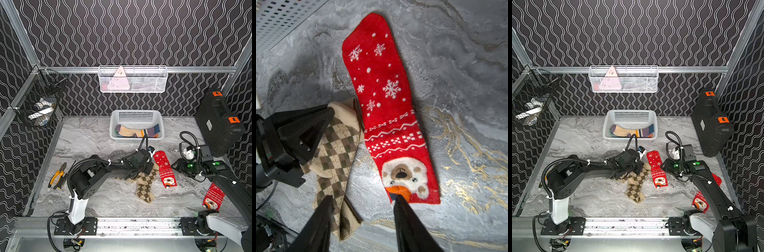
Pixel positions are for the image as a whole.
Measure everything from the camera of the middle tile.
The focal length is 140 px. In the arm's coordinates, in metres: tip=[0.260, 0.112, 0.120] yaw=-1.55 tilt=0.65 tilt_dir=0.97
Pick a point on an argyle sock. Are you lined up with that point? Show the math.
Argyle sock: pixel (334, 152)
Where the gripper would land, going straight down: (409, 158)
Error right in the image ≈ -0.130 m
Error up in the image ≈ -0.013 m (measured parallel to the ground, though from here the point appears above the landing spot)
Image right, in the arm's axes = (cos(yaw), sin(yaw)) = (cos(-1.55), sin(-1.55)) = (0.021, -1.000)
Image up, in the arm's axes = (-sin(yaw), cos(yaw)) = (1.000, 0.021)
Move = error right × image right + error up × image up = -0.130 × (0.021, -1.000) + (-0.013) × (1.000, 0.021) = (-0.016, 0.130) m
Target = tip + move = (0.260, 0.112) + (-0.016, 0.130) = (0.244, 0.242) m
Length of the move = √((-0.016)² + 0.130²) = 0.131 m
Lined up (within 0.02 m)? 0.131 ≥ 0.02, so no
